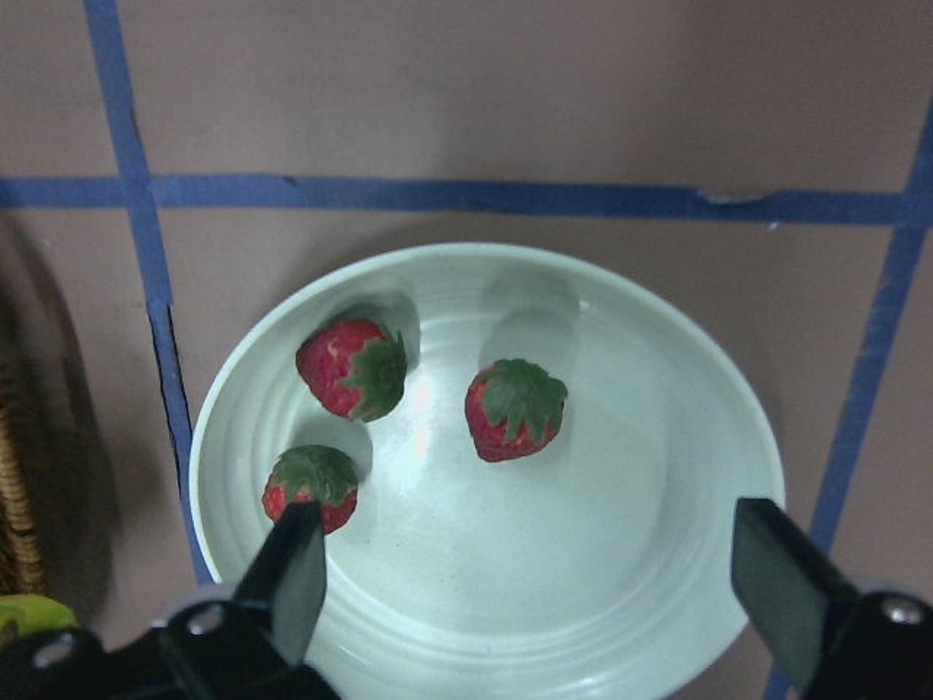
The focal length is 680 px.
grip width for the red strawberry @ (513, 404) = 1.2 inches.
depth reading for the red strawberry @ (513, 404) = 8.0 inches.
